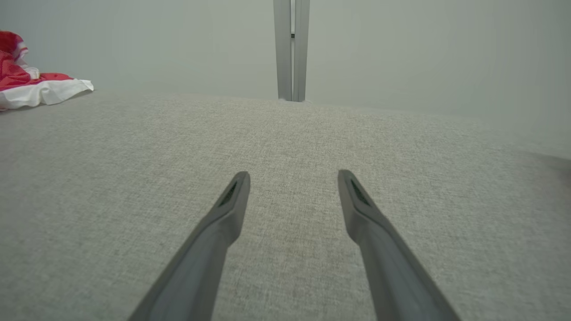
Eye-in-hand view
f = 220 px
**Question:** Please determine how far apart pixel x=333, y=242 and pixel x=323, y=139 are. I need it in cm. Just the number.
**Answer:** 10.8

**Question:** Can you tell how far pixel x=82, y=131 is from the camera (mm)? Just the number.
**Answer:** 221

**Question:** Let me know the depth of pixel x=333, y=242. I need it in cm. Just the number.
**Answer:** 12.1

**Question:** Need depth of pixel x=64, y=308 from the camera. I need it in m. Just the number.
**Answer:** 0.096

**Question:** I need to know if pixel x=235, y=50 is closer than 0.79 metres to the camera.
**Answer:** Yes.

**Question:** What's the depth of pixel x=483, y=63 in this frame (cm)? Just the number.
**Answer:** 44.7

